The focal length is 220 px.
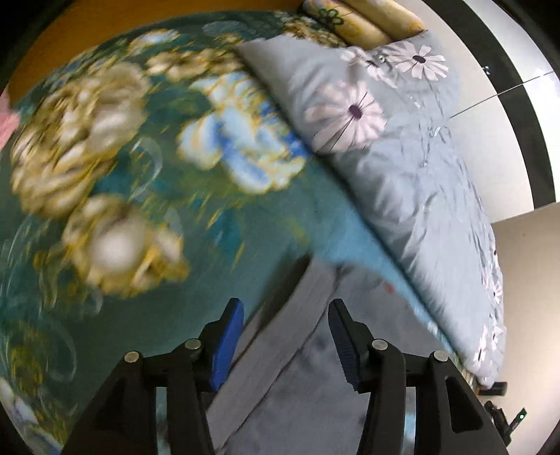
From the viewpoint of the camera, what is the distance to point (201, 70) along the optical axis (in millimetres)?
216

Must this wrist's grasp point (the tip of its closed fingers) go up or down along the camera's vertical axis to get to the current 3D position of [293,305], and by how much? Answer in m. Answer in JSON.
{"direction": "down", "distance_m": 0.028}

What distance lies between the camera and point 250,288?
0.208 metres

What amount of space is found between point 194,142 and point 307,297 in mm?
212

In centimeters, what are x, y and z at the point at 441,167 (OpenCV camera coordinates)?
(53.2, -26.1, 54.3)

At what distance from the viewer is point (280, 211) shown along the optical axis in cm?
24.4

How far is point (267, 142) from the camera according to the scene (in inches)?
10.01

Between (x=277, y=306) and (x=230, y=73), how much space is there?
1.085 feet

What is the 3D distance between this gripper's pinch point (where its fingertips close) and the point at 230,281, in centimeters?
8.6

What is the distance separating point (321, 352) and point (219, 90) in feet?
1.186

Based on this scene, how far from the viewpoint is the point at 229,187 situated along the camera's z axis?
22.0 centimetres

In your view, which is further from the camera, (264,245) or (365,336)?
(264,245)

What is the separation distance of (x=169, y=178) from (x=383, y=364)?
225 millimetres

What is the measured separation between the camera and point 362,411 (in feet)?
0.747

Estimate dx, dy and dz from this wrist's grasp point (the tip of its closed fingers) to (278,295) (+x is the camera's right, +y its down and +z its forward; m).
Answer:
(-0.004, 0.018, 0.091)

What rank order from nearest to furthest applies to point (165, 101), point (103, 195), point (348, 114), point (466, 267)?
point (103, 195), point (165, 101), point (348, 114), point (466, 267)

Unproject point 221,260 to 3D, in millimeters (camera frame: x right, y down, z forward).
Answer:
(-60, 15, 200)

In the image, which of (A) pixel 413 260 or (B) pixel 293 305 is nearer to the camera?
(B) pixel 293 305

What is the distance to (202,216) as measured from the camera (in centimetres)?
20.1

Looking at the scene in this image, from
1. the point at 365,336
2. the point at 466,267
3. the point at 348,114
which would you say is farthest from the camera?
the point at 466,267

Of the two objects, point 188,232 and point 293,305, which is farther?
point 293,305

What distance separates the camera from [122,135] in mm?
161

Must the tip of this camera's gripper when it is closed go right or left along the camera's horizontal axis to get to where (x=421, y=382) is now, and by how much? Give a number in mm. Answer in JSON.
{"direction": "right", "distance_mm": 56}

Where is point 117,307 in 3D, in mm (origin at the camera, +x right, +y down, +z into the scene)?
(-147, 55, 142)

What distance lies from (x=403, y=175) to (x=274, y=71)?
246 millimetres

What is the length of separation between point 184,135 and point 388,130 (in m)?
0.298

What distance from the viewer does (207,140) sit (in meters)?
0.215
